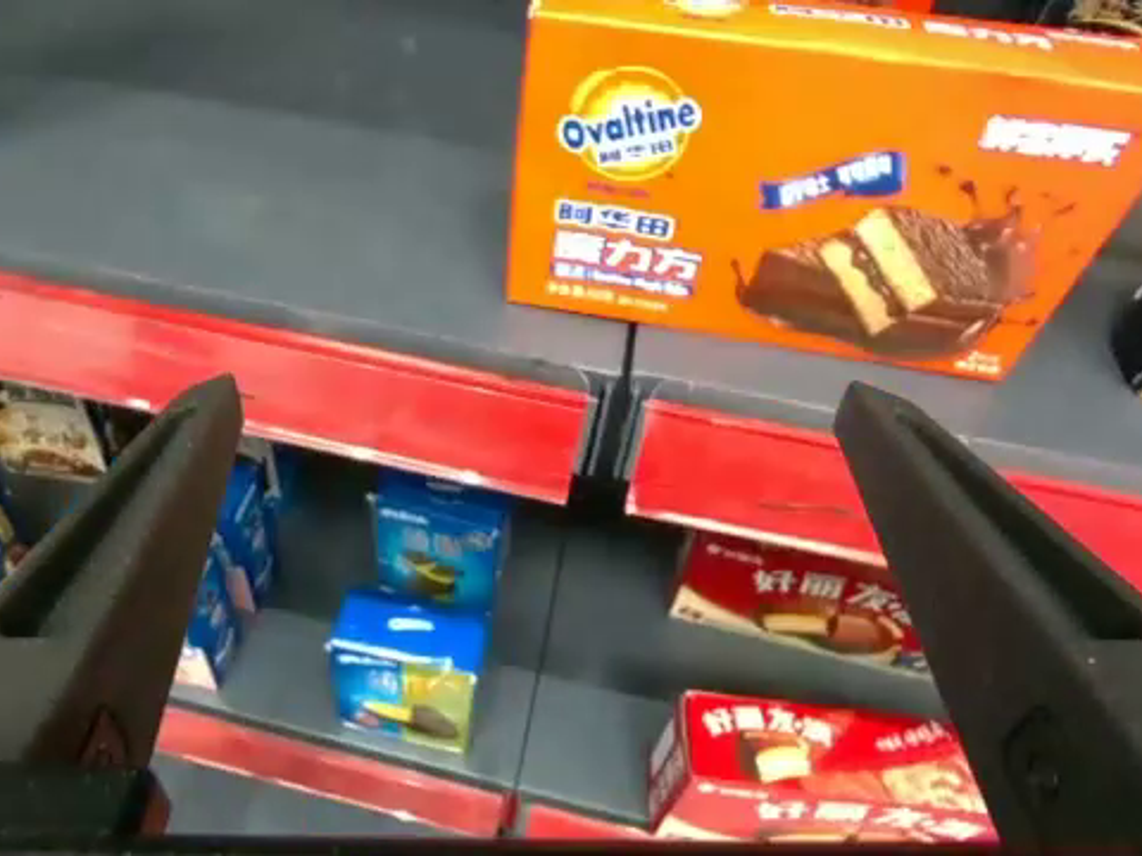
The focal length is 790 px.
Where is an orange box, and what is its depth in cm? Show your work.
Position in the image: (838, 179)
Opposite edges: (518, 144), (1123, 216)
Span in pixels = sqrt((1123 - 518)^2 + (216 - 144)^2) = 609 px
Physical span ≈ 15.4 cm
Depth = focal length * physical span / span in pixels = 790 * 15.4 / 609 = 20.0 cm
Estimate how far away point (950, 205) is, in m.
0.203
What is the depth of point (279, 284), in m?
0.242
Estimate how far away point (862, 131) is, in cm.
19.3
